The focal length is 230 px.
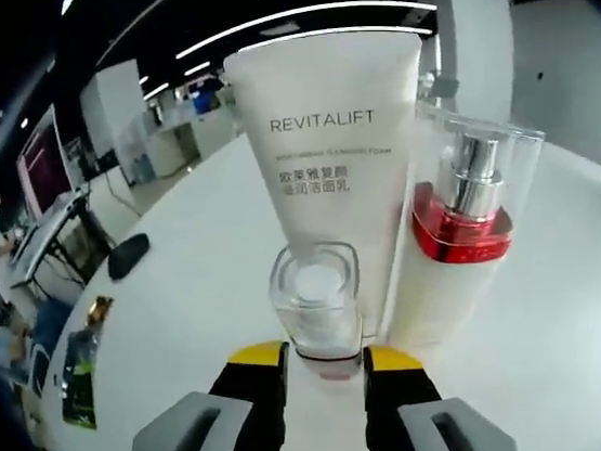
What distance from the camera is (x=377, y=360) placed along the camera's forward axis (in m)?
0.081

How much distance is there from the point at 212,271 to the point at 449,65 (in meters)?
2.820

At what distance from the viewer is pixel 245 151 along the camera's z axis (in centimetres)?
61.8

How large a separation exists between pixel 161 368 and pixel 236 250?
16.9 centimetres

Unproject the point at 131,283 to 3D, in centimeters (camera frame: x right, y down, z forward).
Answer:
(-25.9, 8.1, 27.1)

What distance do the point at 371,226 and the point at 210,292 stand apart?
21.3cm

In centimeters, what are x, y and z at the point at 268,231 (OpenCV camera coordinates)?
(-4.3, 0.8, 30.0)

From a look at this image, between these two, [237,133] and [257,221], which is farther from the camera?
[237,133]

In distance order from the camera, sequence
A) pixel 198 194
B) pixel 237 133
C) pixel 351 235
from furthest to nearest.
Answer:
pixel 237 133
pixel 198 194
pixel 351 235

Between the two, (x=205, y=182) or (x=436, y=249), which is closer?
(x=436, y=249)

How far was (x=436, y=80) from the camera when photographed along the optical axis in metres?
1.431

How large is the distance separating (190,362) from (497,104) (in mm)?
2937

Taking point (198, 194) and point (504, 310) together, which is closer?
point (504, 310)

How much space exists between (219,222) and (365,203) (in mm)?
306

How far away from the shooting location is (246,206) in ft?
1.192

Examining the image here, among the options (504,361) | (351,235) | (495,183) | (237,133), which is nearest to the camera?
(495,183)

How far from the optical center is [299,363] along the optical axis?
0.157 m

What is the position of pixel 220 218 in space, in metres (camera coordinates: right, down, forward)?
(-0.128, -0.012, 0.352)

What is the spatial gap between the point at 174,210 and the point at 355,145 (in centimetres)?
44.5

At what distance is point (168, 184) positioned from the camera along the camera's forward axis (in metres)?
2.661

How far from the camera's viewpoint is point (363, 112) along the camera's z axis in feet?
0.194

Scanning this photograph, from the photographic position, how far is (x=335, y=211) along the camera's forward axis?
0.253 feet

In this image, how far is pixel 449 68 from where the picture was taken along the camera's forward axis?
1661 millimetres
